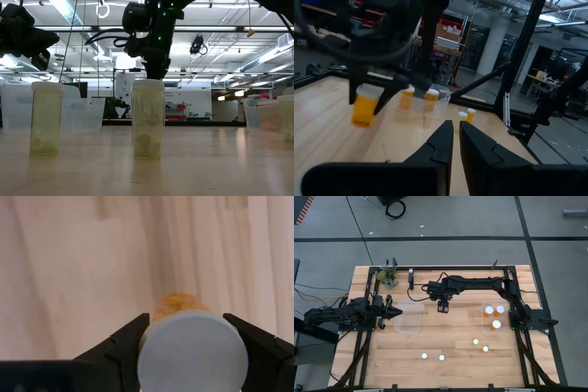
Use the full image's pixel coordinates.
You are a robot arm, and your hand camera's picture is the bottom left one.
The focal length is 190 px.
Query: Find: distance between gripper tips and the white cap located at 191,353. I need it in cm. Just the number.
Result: 3.7
